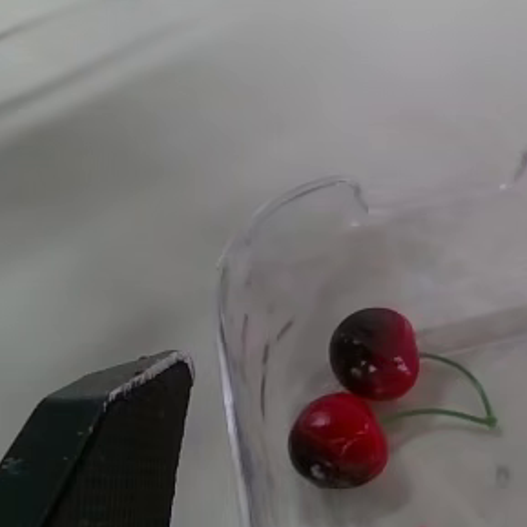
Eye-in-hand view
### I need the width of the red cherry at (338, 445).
2.9 cm.

